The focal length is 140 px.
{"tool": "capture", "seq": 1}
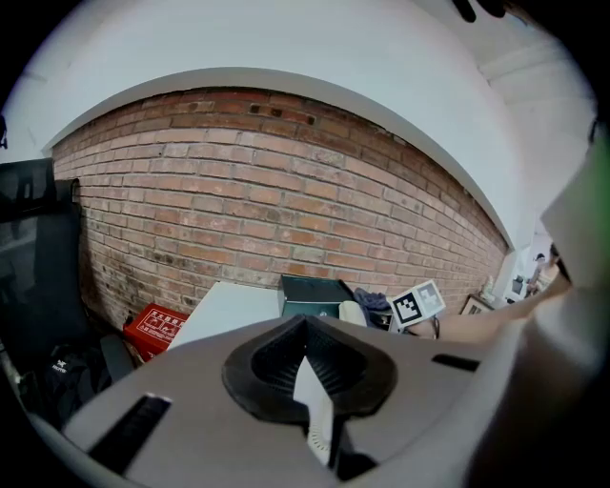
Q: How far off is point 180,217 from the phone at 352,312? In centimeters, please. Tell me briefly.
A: Around 63.7 cm, point to point.
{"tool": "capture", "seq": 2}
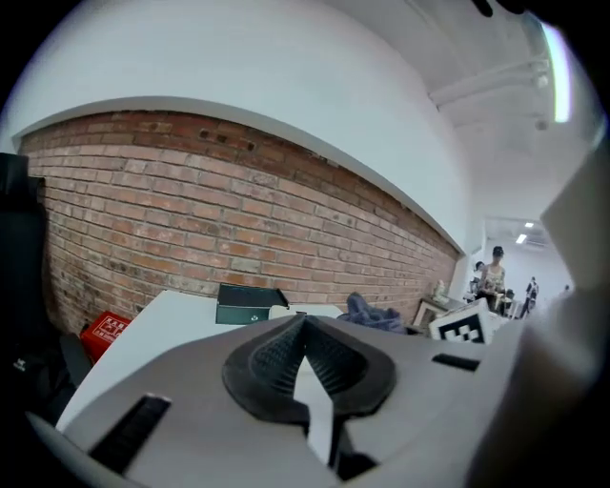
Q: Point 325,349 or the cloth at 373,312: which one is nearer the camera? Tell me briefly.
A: Point 325,349, it seems.
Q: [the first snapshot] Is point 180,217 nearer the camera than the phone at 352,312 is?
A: No
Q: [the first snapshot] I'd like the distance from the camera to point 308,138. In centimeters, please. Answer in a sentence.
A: I'd say 41.9 cm.
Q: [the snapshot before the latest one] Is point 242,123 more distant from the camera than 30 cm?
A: Yes
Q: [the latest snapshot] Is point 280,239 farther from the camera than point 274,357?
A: Yes
